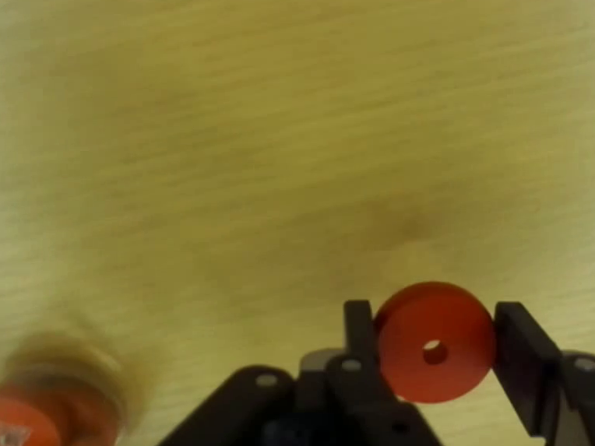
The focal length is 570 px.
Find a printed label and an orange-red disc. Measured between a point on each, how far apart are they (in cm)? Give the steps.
Printed label: pixel (6, 438), depth ≈ 19.8 cm
Orange-red disc: pixel (423, 328), depth ≈ 15.6 cm
Offset in the image plane ≈ 14.4 cm
Depth offset = 19.8 - 15.6 = 4.2 cm
Straight-line distance = √(offset in the image plane² + depth offset²) = √(14.4² + 4.2²) = 15.0 cm
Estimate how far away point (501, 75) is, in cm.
18.0
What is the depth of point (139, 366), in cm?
21.8
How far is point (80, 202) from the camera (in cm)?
19.1
